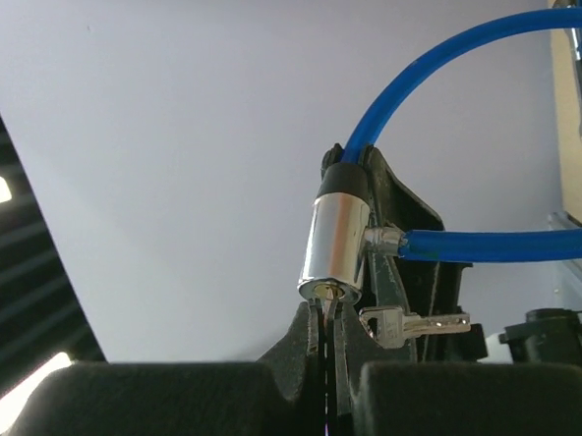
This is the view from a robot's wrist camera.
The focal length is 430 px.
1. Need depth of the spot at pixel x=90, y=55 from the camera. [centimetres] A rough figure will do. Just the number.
73
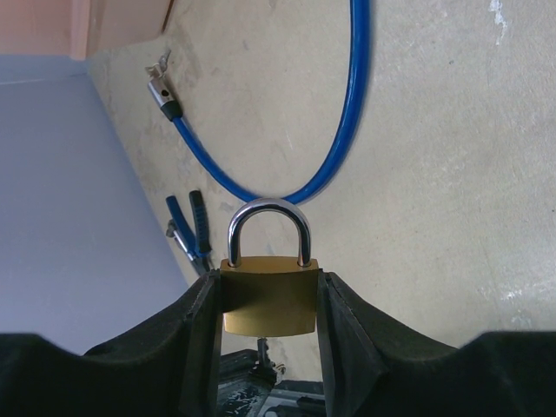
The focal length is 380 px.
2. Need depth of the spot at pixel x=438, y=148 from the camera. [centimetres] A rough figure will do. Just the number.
26
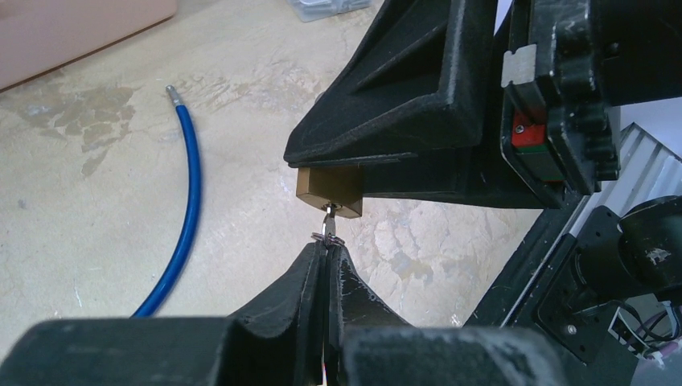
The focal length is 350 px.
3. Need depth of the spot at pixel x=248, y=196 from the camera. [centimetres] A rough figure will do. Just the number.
36
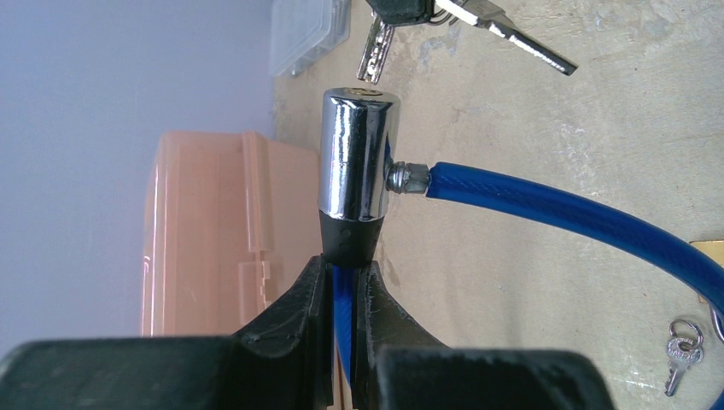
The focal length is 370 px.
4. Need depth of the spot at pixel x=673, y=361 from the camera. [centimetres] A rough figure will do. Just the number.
20
